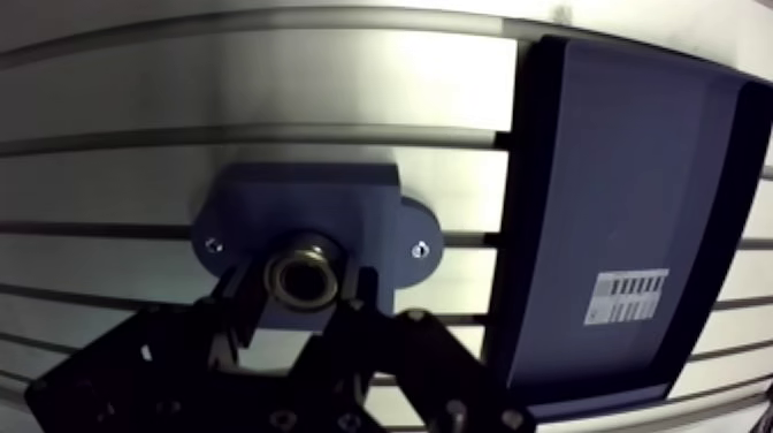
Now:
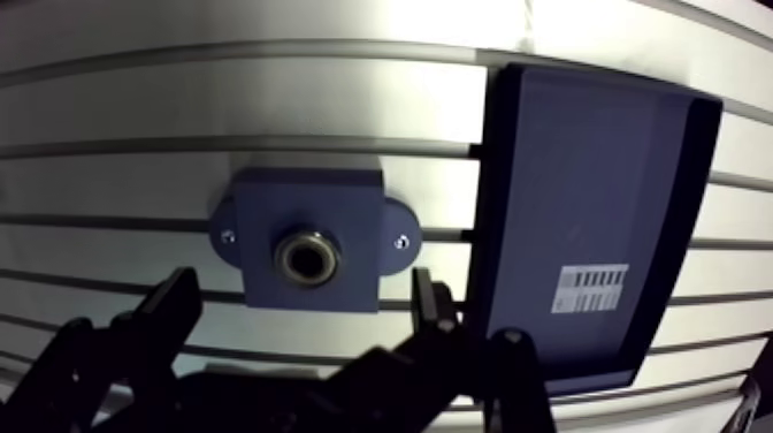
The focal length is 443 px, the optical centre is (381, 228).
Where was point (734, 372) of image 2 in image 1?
[762, 376]
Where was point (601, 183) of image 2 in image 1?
[644, 178]
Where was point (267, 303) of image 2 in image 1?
[261, 322]
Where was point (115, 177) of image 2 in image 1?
[86, 178]
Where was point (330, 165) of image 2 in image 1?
[332, 159]
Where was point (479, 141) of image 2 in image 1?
[507, 129]
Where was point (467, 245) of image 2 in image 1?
[492, 251]
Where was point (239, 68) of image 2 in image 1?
[222, 46]
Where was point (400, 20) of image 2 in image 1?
out of view
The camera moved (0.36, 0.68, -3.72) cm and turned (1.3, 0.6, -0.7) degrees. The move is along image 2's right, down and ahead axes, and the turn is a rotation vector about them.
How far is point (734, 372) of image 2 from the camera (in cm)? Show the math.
Match in image 1: (762, 376)
Lens distortion: too large to triangulate
Estimated depth ≈ 33.0 cm
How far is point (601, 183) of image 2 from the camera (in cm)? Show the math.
Match in image 1: (644, 178)
Lens distortion: too large to triangulate
Estimated depth ≈ 22.8 cm
